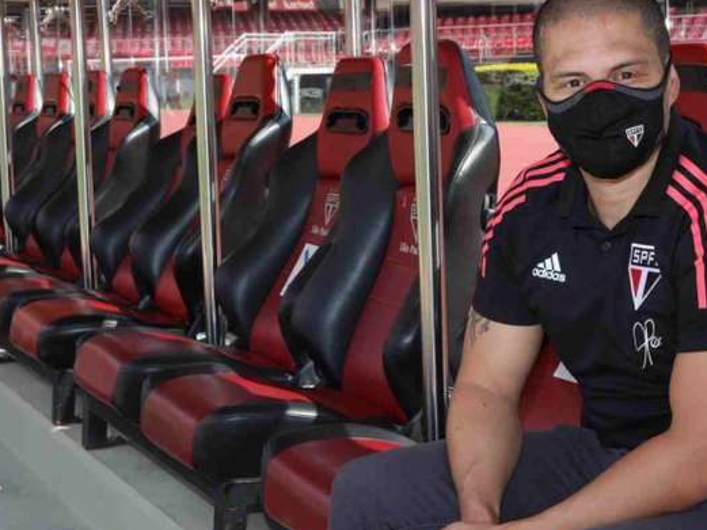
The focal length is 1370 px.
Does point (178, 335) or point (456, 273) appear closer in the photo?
point (456, 273)

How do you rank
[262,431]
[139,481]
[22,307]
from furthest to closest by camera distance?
[22,307]
[139,481]
[262,431]

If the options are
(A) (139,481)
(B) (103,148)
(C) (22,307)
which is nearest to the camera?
(A) (139,481)

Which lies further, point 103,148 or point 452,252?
point 103,148

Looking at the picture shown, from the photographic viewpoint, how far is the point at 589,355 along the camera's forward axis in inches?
61.6

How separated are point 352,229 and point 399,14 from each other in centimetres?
89

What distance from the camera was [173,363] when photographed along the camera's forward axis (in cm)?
269

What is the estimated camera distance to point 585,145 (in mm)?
1491

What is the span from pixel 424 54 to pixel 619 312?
74 centimetres

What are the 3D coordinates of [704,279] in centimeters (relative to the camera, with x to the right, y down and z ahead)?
(36, 2, 140)

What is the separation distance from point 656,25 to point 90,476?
180 centimetres

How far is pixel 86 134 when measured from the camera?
4070mm

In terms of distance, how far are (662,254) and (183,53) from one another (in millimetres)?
3493

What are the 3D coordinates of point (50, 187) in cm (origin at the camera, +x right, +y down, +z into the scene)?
(-111, -28, 504)

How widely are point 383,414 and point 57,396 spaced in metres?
1.04

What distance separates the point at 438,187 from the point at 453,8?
1.46m

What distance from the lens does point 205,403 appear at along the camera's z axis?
2362 millimetres

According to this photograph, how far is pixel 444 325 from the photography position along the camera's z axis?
221cm

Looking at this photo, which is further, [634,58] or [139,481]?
[139,481]

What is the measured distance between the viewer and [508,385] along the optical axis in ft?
5.60

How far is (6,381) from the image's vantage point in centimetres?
380

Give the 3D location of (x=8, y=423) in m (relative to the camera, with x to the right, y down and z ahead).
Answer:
(-0.89, 0.41, 3.53)

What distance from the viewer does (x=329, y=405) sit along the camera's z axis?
8.16 feet
